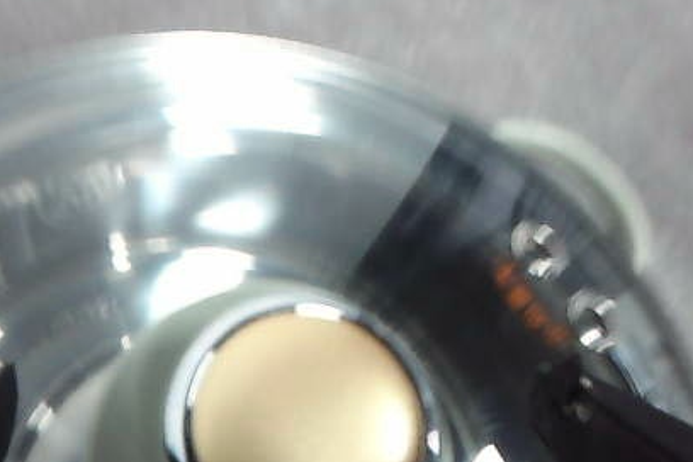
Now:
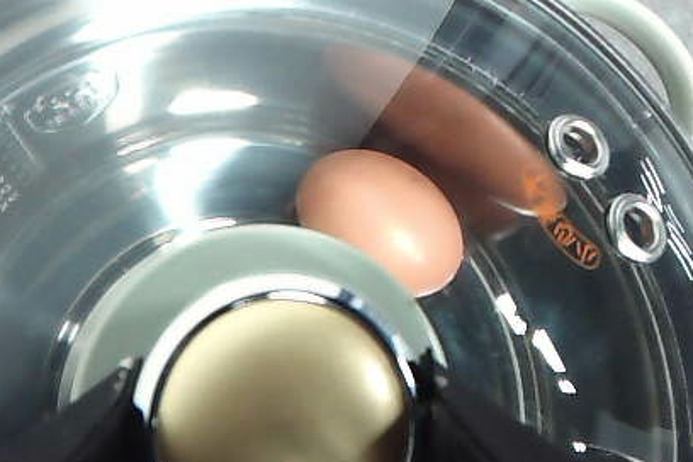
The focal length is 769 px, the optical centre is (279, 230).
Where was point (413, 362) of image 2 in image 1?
moved
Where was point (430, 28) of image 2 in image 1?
[407, 147]
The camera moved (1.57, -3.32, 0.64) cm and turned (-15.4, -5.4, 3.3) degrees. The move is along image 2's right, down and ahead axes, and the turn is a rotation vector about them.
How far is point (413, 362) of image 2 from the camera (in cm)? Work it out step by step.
Same point in image 1: it moved, so can't triangulate
Depth ≈ 11.8 cm
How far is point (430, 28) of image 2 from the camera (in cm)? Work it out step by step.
Same point in image 1: (407, 147)
Lens distortion: small
Corrected for the turn = (407, 147) rotated by (15.4, 5.4, -3.3) degrees = (483, -89)
Parallax in y = -89 − 28 = -117 px
Pixels from centre = -89 − 230 = -319 px
Depth = (focal length × move down − pixels from centre × move ahead) / parallax = (769 × (-3.32) − (-319) × 0.64) / (-117) = (-2553.08 − (-204.16)) / (-117) = -2348.92 / (-117) = 20.1 cm
